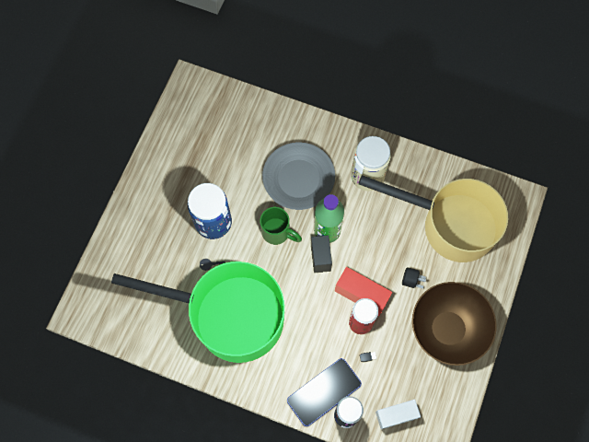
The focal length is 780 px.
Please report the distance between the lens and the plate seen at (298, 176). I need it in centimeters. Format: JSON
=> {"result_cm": 183}
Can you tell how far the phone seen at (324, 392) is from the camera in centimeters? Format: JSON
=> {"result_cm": 167}
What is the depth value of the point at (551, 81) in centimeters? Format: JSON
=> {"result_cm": 278}
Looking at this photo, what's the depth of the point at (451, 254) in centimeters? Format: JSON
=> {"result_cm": 173}
